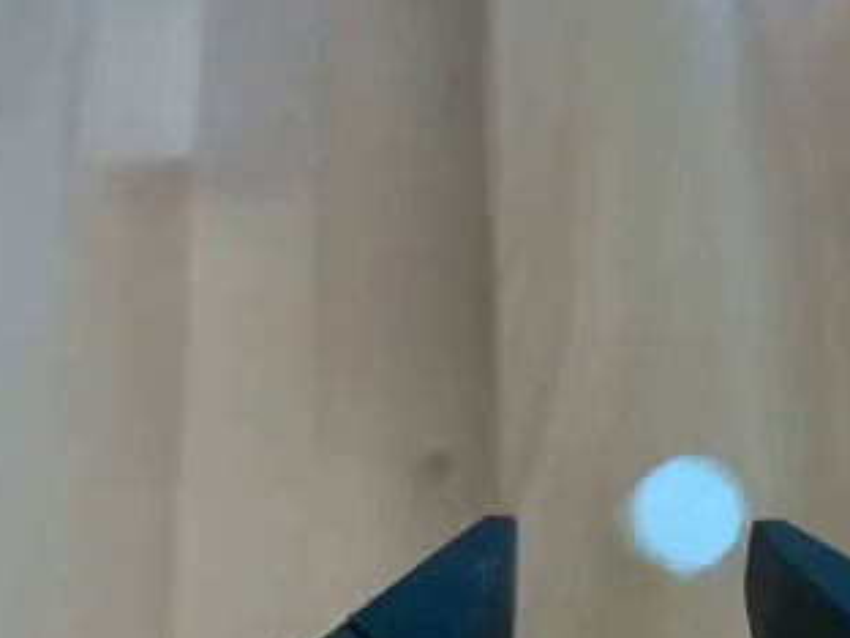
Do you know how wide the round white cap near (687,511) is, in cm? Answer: Somewhere near 3.1 cm.
